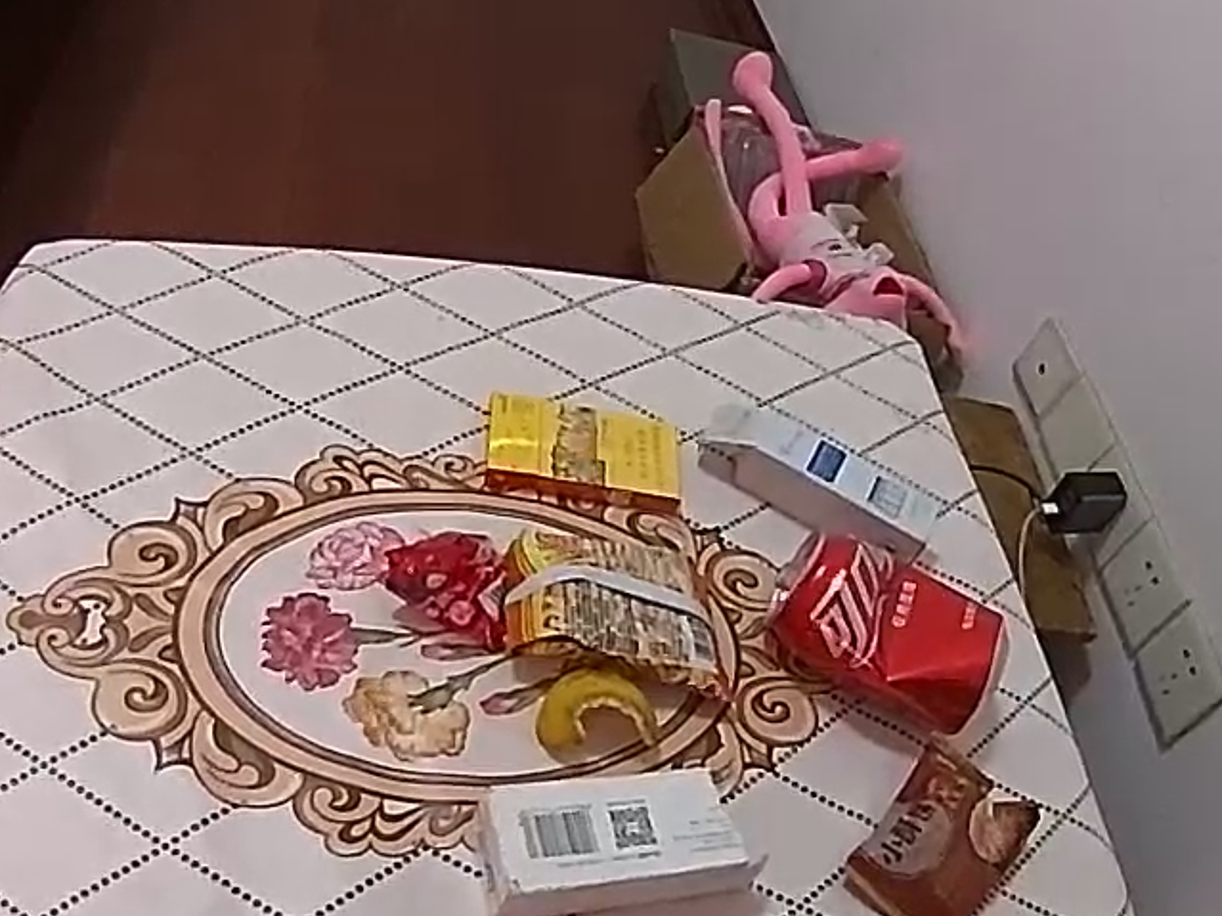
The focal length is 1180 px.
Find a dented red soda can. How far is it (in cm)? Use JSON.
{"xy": [884, 633], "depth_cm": 54.1}
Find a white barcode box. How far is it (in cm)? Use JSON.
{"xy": [620, 842], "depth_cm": 46.5}
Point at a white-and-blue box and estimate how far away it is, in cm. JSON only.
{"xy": [821, 473], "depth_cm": 63.0}
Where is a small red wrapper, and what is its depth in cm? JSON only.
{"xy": [444, 572], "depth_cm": 51.9}
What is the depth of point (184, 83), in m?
1.293
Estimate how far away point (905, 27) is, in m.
1.350
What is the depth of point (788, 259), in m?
1.178
